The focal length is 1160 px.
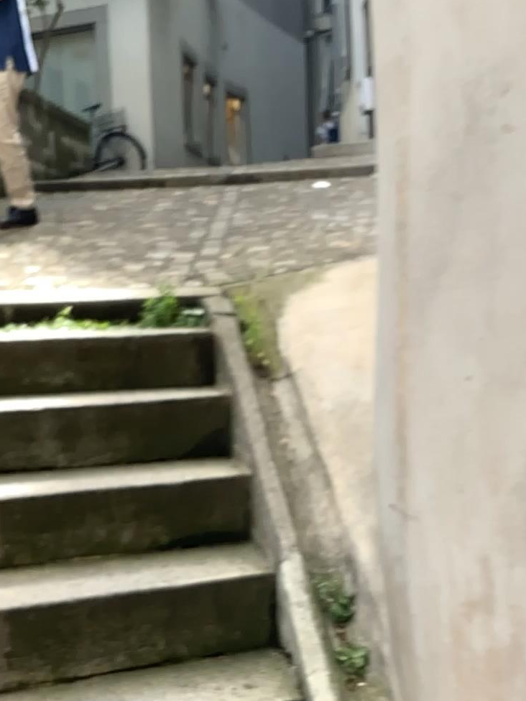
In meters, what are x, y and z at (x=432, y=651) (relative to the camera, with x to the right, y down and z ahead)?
(0.27, 0.48, 1.85)

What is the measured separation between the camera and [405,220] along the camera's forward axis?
6.30 ft

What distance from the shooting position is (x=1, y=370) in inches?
133

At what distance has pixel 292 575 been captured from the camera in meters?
2.58

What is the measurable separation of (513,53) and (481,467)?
0.62m

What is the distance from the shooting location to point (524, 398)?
175cm

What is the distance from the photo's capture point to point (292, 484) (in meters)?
2.93

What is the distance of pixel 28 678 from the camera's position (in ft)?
7.86

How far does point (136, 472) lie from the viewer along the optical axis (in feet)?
9.68

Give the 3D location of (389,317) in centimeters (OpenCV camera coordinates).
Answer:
(21, -5, 193)

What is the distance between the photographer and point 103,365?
11.5ft

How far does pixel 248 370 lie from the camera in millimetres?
3488

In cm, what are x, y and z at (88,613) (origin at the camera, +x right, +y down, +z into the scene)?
(-38, 57, 247)
